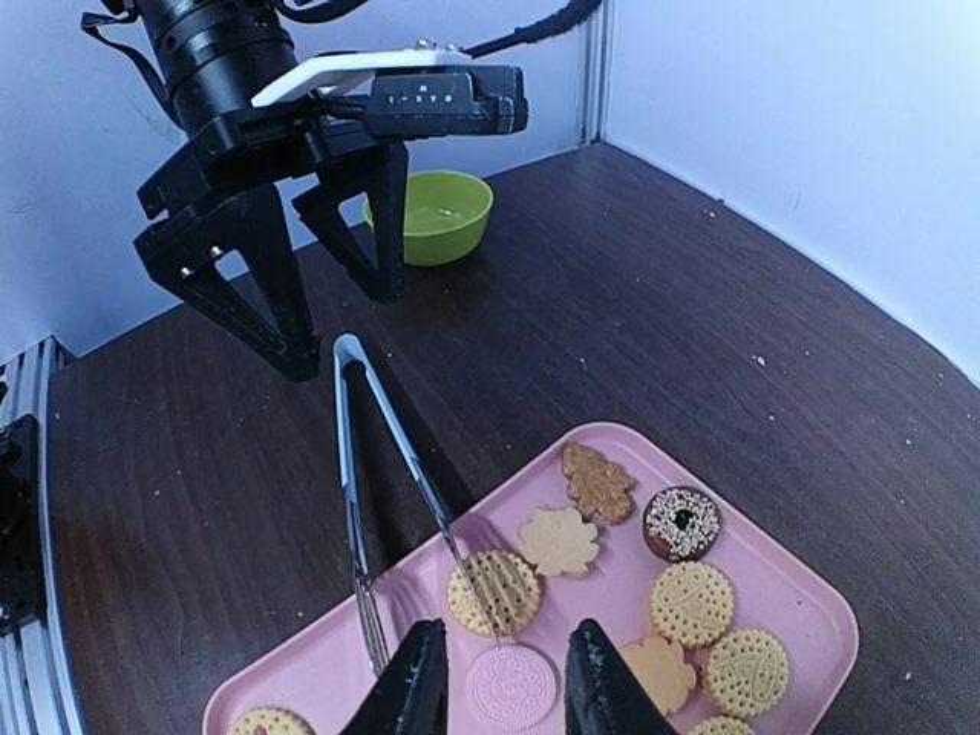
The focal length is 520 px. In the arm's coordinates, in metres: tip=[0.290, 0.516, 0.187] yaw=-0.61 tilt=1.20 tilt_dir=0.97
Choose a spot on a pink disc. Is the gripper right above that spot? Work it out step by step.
Pink disc: pixel (512, 688)
Spot straight below the gripper: (512, 722)
Offset right in the picture ≈ 0.000 m
Offset up in the picture ≈ 0.018 m
Picture right, in the arm's axes = (cos(yaw), sin(yaw)) = (cos(-0.61), sin(-0.61)) = (0.820, -0.573)
Picture up, in the arm's axes = (-sin(yaw), cos(yaw)) = (0.573, 0.820)
Move = offset right × picture right + offset up × picture up = 0.000 × (0.820, -0.573) + 0.018 × (0.573, 0.820) = (0.010, 0.015) m
Target = tip + move = (0.290, 0.516) + (0.010, 0.015) = (0.300, 0.531) m
Distance to move = √(0.010² + 0.015²) = 0.018 m
Lined up (within 0.02 m)? 0.018 < 0.02, so yes
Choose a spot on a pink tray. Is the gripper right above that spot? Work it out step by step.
Pink tray: pixel (317, 677)
Spot straight below the gripper: (512, 722)
Offset right in the picture ≈ -0.099 m
Offset up in the picture ≈ 0.018 m
Picture right, in the arm's axes = (cos(yaw), sin(yaw)) = (cos(-0.61), sin(-0.61)) = (0.820, -0.573)
Picture up, in the arm's axes = (-sin(yaw), cos(yaw)) = (0.573, 0.820)
Move = offset right × picture right + offset up × picture up = -0.099 × (0.820, -0.573) + 0.018 × (0.573, 0.820) = (-0.071, 0.071) m
Target = tip + move = (0.290, 0.516) + (-0.071, 0.071) = (0.219, 0.587) m
Distance to move = √((-0.071)² + 0.071²) = 0.100 m
Lined up (within 0.02 m)? 0.100 ≥ 0.02, so no
